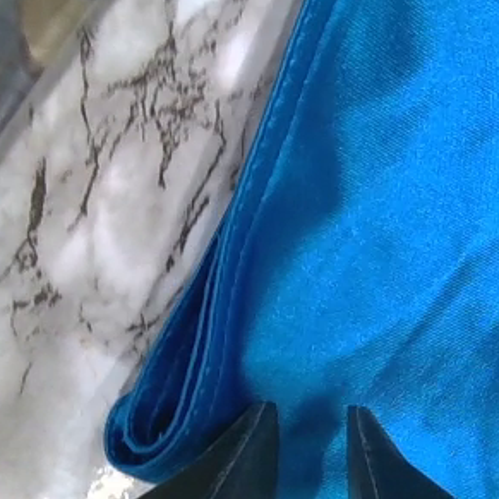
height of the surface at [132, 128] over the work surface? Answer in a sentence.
Measured up from the work surface, the surface at [132, 128] is at 0.0 inches.
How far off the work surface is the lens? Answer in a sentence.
The camera is 5.3 inches above the work surface.
